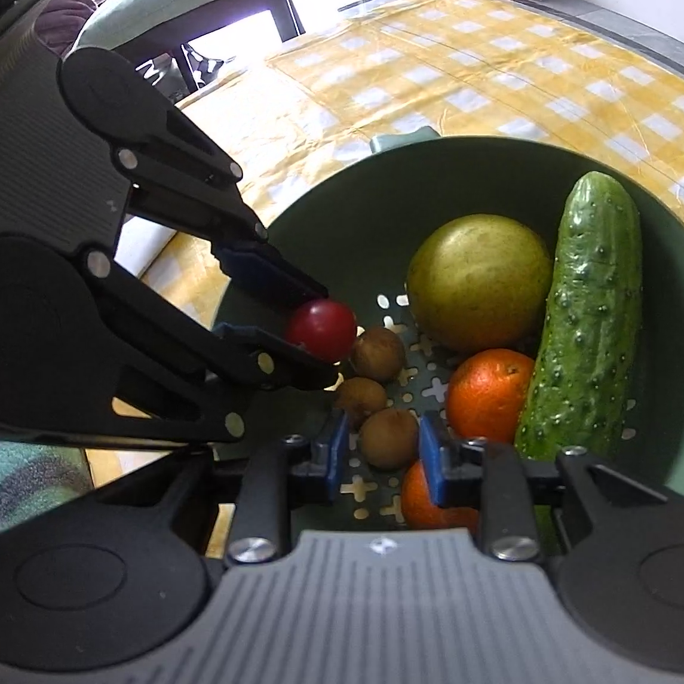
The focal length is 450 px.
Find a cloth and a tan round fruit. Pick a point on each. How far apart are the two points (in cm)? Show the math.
Cloth: pixel (34, 479), depth ≈ 16.5 cm
Tan round fruit: pixel (389, 433), depth ≈ 18.7 cm
Gap across the image ≈ 18.4 cm
Depth gap = 18.7 − 16.5 = 2.2 cm
Distance = √(gap across the image² + depth gap²) = √(18.4² + 2.2²) = 18.5 cm
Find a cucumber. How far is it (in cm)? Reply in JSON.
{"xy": [592, 323], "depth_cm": 14.5}
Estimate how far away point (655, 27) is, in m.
1.13
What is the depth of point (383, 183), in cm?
20.3
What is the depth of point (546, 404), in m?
0.14
